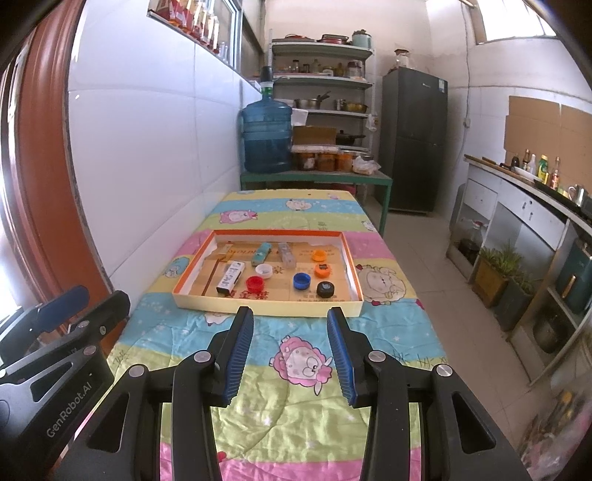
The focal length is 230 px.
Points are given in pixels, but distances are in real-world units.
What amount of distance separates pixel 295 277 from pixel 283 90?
91.65 inches

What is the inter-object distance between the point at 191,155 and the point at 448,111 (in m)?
2.486

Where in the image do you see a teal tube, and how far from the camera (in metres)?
(261, 254), 0.456 metres

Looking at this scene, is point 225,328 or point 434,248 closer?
point 225,328

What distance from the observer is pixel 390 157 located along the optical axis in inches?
73.96

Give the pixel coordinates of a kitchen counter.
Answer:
(525, 207)

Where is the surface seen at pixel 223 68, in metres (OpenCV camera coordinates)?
(-0.278, -0.753, 0.672)

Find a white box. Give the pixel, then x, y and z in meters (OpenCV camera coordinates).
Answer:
(231, 278), at (-0.106, 0.044, 0.392)

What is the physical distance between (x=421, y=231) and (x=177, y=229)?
6.325 ft

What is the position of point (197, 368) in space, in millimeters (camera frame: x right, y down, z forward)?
(-34, 41, 69)

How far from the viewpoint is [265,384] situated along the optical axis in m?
0.241

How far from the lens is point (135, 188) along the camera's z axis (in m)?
0.342

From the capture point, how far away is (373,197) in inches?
96.40

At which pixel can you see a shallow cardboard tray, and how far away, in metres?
[266, 308], 0.327 metres

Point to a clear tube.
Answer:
[286, 255]

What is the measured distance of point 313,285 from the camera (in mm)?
398

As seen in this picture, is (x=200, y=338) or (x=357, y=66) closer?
(x=200, y=338)

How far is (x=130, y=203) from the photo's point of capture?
33.1 centimetres

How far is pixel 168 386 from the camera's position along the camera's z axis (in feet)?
0.208

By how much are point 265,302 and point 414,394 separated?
271 mm

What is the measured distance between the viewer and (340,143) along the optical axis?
6.747 feet
